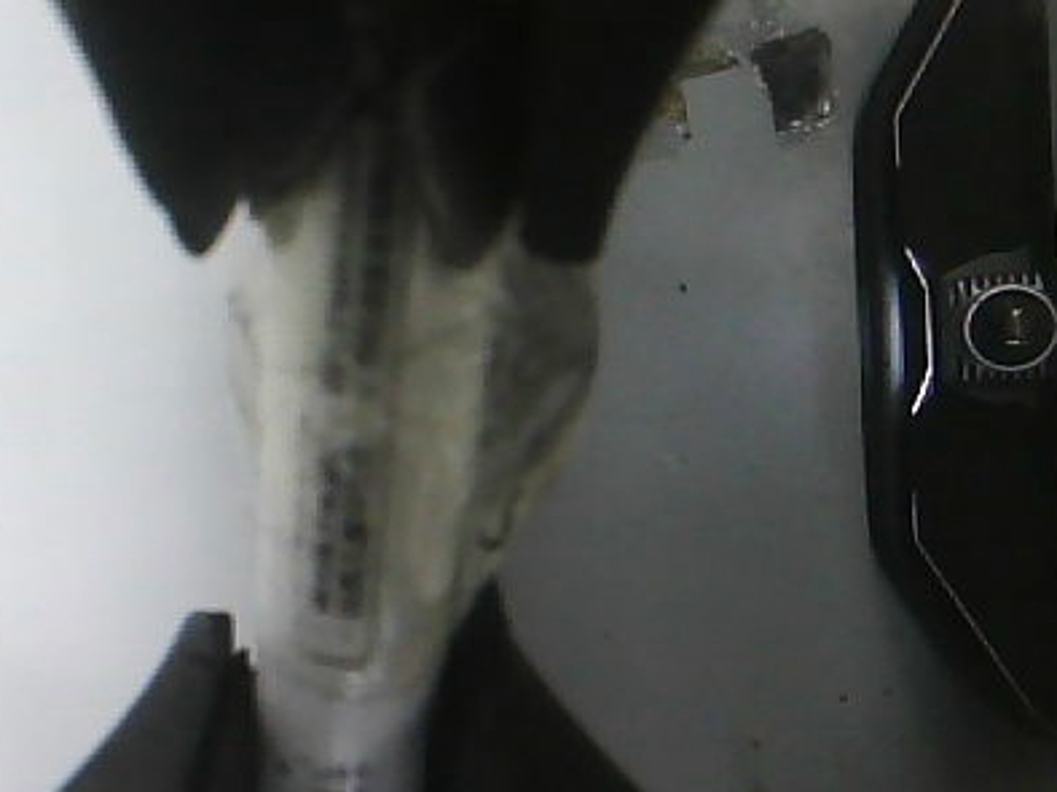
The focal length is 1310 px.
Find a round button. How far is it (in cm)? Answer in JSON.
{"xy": [1010, 318], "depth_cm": 77.0}
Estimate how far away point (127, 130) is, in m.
0.08
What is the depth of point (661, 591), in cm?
98.1
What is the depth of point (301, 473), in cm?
9.5
